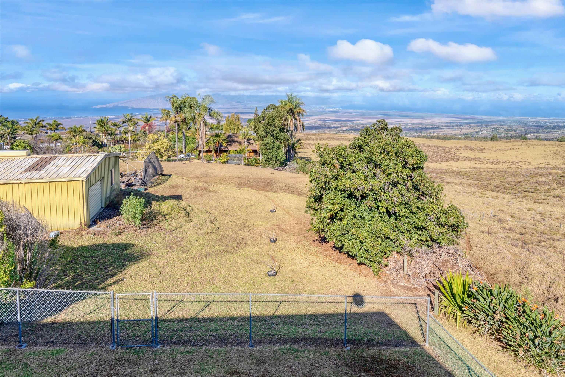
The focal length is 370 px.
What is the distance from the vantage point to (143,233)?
18516 mm

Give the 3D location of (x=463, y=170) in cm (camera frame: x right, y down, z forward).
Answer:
(2630, -258, 5362)

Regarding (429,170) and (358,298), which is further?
(429,170)

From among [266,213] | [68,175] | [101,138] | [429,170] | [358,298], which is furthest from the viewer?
[101,138]

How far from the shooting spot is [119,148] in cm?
5438

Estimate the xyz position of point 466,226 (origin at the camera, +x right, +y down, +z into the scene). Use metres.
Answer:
(7.48, 1.56, 14.98)

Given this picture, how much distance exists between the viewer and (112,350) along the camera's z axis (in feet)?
30.9

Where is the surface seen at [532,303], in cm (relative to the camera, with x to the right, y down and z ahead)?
(916, 420, 1352)

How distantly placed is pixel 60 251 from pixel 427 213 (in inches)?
594

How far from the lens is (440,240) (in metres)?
15.1

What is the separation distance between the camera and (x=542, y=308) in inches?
504

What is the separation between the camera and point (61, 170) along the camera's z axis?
18328 millimetres

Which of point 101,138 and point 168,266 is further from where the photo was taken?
point 101,138

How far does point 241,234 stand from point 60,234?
28.1 ft

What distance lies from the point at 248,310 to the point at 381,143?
31.8 feet

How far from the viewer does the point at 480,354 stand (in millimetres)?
10391

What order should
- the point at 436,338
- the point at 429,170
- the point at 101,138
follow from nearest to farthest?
the point at 436,338
the point at 429,170
the point at 101,138

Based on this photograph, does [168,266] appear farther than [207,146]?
No

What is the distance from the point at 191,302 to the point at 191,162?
37.3 metres

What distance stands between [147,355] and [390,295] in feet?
29.6

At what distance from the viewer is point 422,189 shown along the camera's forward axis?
53.2 feet

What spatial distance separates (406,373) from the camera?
9203 millimetres

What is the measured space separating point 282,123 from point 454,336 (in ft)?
130
